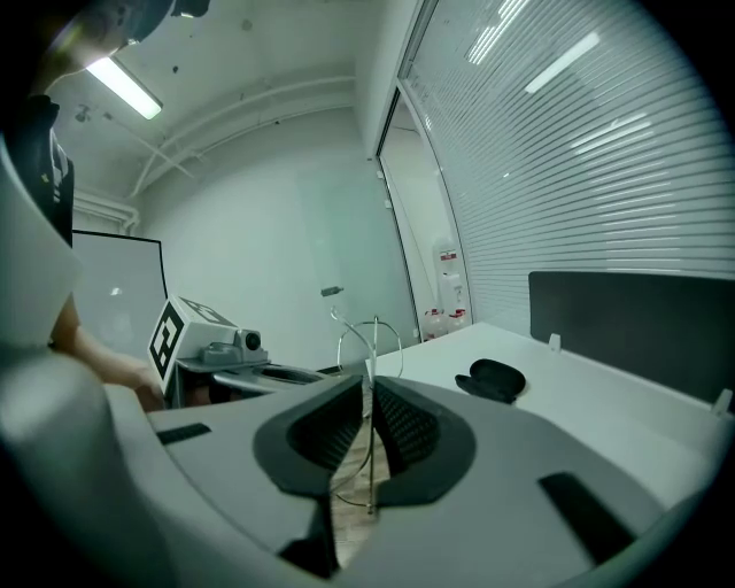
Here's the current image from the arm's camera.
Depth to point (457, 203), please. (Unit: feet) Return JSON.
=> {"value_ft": 2.4}
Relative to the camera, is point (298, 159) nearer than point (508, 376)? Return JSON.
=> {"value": false}
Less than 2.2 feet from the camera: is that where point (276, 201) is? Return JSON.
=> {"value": false}
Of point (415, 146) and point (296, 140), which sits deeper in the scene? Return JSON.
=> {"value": "point (415, 146)"}
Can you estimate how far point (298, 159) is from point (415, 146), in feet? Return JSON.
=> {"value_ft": 4.8}
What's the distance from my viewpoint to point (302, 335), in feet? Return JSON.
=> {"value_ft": 5.3}
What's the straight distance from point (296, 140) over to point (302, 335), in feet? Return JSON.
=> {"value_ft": 7.1}
